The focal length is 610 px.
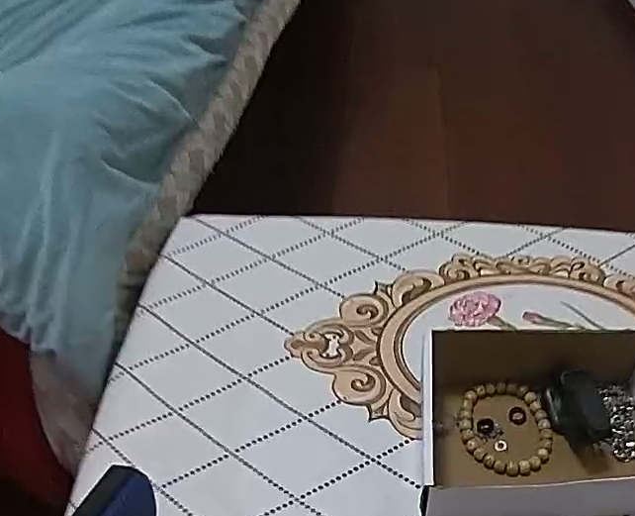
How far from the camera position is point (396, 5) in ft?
6.911

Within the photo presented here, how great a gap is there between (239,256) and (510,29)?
5.639 feet

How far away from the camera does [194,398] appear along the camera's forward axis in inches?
18.93

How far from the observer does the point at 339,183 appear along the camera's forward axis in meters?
1.373

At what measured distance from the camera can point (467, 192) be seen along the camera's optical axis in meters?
1.324

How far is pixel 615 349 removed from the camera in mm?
414

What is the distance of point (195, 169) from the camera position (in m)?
0.744

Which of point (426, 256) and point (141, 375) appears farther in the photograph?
point (426, 256)

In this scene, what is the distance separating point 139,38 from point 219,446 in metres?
0.488

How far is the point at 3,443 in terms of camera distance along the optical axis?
615 mm

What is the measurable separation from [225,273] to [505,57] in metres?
1.511

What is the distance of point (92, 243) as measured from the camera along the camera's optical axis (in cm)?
50.3

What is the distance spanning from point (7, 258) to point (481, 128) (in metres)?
1.279

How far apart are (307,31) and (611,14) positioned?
1.168 m

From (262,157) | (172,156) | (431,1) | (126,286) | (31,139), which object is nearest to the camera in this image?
(31,139)

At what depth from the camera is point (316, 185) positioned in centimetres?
137.8

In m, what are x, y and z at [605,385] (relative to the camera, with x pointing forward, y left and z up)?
(0.443, -0.231, -0.102)

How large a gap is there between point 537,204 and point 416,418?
96.2 centimetres

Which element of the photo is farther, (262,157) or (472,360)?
(262,157)

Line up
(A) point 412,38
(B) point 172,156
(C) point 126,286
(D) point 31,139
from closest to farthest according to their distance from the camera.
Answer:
(D) point 31,139, (C) point 126,286, (B) point 172,156, (A) point 412,38

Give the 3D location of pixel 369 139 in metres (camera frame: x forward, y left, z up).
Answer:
(1.489, -0.125, 0.295)

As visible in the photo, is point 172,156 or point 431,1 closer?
point 172,156

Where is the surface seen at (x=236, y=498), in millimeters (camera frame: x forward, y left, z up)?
(416, 62, -173)
